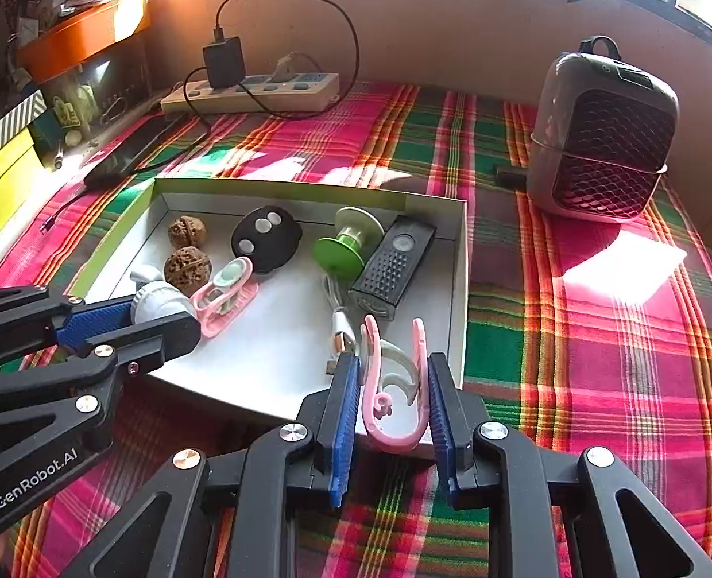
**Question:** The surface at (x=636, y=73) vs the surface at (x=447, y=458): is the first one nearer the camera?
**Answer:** No.

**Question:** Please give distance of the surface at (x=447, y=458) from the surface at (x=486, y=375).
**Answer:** Approximately 114 mm.

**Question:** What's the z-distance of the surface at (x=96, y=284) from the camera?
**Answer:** Approximately 200 mm.

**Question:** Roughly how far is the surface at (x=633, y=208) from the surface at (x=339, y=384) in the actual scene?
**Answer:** Approximately 266 mm.

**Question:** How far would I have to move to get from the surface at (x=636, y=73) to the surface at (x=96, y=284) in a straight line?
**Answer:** Approximately 401 mm.

